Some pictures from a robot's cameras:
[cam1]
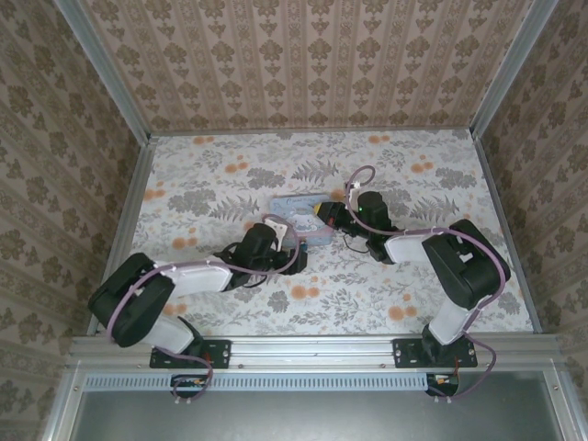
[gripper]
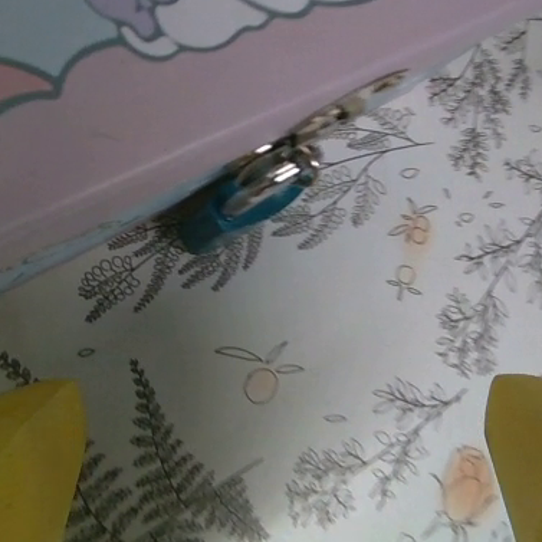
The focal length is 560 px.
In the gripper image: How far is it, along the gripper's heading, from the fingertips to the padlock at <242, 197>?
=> 2.4 cm.
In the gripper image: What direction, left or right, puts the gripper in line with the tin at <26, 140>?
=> Left.
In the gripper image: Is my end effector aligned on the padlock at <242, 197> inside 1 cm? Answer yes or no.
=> No.
